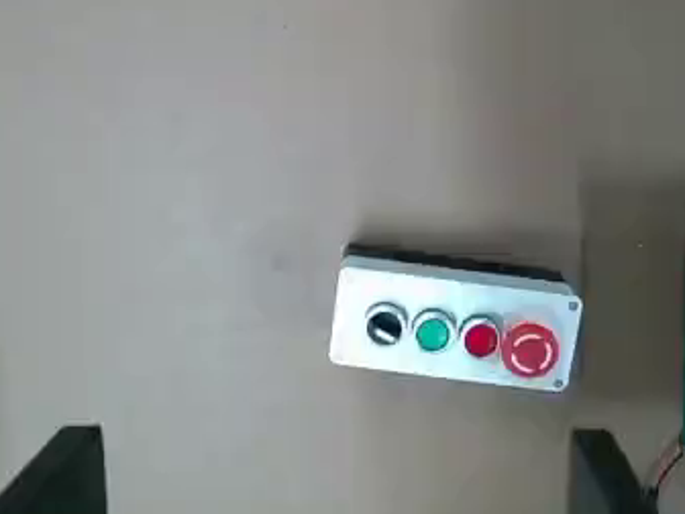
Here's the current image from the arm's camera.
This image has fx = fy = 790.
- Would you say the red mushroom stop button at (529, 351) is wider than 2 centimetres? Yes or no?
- yes
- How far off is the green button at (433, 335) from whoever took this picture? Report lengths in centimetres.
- about 54 centimetres
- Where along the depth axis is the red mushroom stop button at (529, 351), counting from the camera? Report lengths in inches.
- about 21 inches
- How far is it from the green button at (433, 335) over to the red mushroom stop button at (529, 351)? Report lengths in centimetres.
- about 7 centimetres
